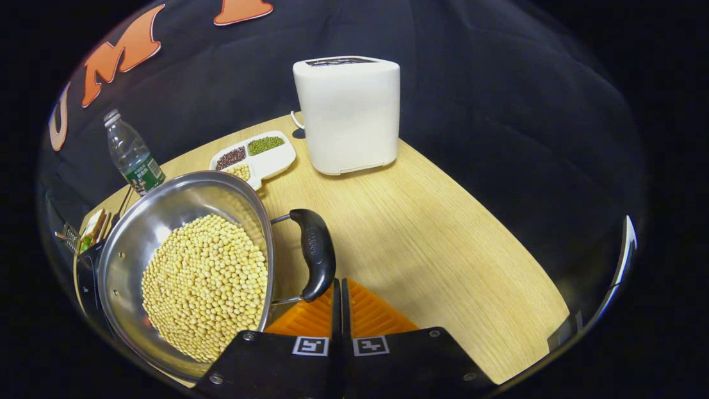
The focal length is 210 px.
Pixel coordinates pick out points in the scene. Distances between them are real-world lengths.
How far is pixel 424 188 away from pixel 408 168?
50 millimetres

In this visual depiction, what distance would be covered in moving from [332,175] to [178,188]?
0.737 ft

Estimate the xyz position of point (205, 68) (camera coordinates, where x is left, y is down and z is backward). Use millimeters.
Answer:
(390, -398, -326)

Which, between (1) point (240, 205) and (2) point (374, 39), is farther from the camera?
(2) point (374, 39)

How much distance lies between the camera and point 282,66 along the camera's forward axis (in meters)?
0.440

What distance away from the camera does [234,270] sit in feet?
0.578

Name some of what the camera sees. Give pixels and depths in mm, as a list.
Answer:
- pot (184,265): 173 mm
- toaster (348,113): 207 mm

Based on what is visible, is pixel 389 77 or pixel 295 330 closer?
pixel 295 330

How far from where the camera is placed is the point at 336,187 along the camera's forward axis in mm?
268

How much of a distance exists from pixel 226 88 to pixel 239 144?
9.96 inches

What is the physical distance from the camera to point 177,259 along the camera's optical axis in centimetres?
17.6

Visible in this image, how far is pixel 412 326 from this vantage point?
0.082m

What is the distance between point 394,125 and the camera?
0.771ft

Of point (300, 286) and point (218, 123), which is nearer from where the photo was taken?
point (300, 286)

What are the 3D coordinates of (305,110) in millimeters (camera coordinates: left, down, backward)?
(54, -114, -208)

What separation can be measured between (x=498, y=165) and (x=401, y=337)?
0.667 metres

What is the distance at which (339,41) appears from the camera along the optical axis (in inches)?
17.13

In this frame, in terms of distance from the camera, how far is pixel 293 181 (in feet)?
0.931
